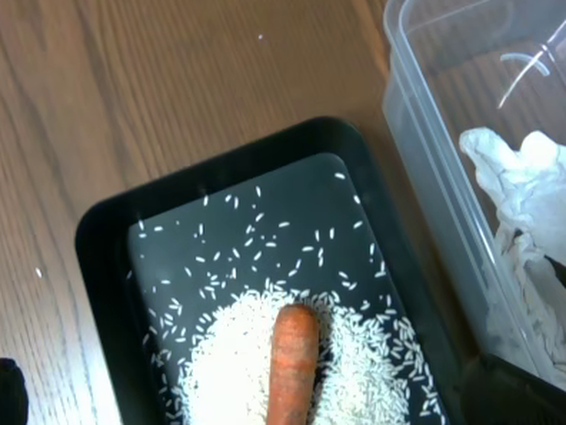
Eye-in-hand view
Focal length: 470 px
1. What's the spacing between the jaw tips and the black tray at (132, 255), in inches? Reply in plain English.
roughly 9.3 inches
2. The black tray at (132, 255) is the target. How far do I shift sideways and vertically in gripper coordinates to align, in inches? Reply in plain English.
Move the gripper 2.9 inches left and 3.6 inches down.
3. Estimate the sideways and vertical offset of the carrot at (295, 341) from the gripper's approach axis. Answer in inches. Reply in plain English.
The in-plane displacement from the gripper axis to the carrot at (295, 341) amounts to 1.3 inches right and 4.3 inches down.
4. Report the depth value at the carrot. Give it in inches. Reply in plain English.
The carrot sits about 10.5 inches away.
